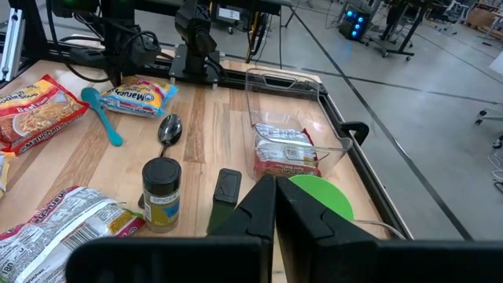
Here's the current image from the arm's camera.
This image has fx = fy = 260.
Planning a pinch grasp on the noodle packet at (x=140, y=97): how wide is it? Use a full sentence.

The noodle packet at (x=140, y=97) measures 11.6cm across.

How far from the spoon at (x=89, y=94) is the noodle packet at (x=140, y=97)? Use a full sentence.

The Euclidean distance from the noodle packet at (x=140, y=97) to the spoon at (x=89, y=94) measures 13.4cm.

please estimate depth for the spoon at (x=89, y=94)
Use a full sentence.

From where the picture was taken, the spoon at (x=89, y=94) is about 53.8cm away.

